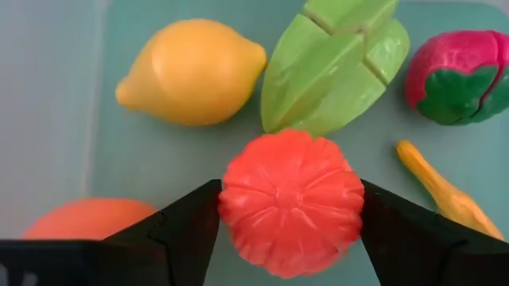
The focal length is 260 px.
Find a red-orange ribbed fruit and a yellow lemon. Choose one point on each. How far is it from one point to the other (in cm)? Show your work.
Red-orange ribbed fruit: at (289, 202), depth ≈ 8.1 cm
Yellow lemon: at (191, 71), depth ≈ 9.3 cm
Offset in the image plane ≈ 5.6 cm
Depth offset = 9.3 − 8.1 = 1.2 cm
Distance = √(offset in the image plane² + depth offset²) = √(5.6² + 1.2²) = 5.7 cm
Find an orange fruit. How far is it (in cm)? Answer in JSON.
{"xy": [87, 218], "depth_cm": 7.6}
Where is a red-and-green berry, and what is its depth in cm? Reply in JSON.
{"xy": [456, 75], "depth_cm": 10.8}
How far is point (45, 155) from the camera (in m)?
0.122
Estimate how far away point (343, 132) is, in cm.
13.6
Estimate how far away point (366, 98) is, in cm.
10.4
